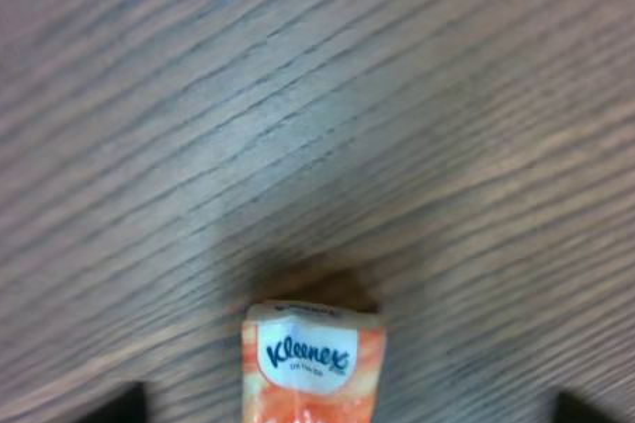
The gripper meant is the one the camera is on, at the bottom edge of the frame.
### How far does the hand need to go straight ahead to be even with the orange-and-white packet at (311, 345) (inches)? Tell me briefly.
Roughly 2.2 inches.

### Within 0.5 inches, is the end effector aimed at the orange-and-white packet at (311, 345)?
No

